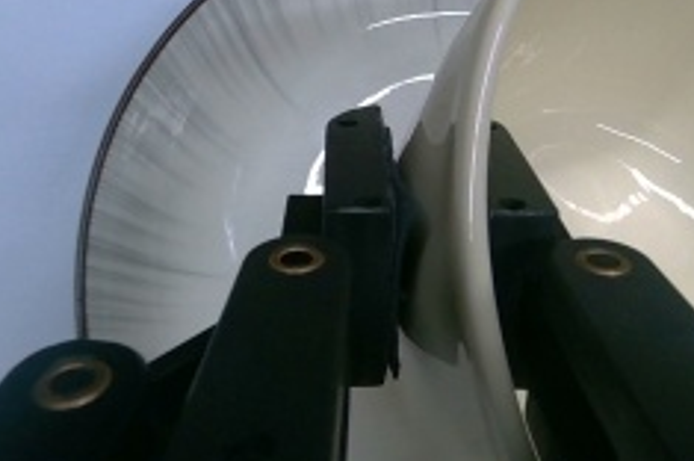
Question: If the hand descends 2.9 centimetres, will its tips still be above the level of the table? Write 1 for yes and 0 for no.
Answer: 1

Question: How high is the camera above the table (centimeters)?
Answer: approx. 14.8 centimetres

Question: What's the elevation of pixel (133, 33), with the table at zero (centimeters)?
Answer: approx. 0.0 centimetres

